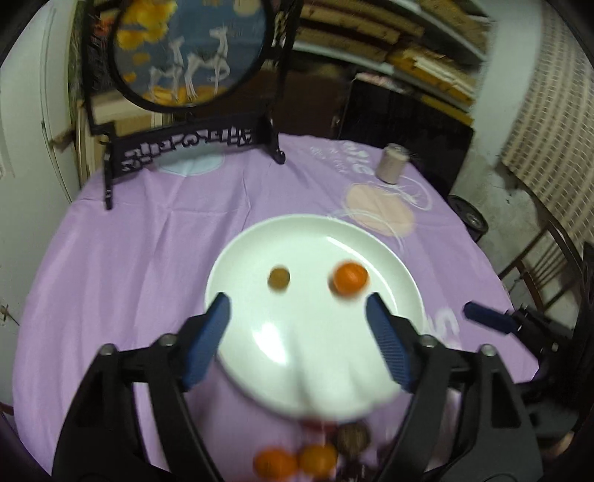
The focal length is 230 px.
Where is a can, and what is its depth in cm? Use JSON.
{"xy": [392, 169], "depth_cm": 50.0}
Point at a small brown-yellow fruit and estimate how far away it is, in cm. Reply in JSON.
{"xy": [279, 278], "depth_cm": 25.2}
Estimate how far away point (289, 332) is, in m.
0.229
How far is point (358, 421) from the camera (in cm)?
17.1
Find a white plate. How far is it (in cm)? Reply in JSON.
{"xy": [386, 256], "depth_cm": 30.5}
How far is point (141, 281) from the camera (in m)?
0.232
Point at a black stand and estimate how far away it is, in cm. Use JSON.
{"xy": [186, 145], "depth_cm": 40.3}
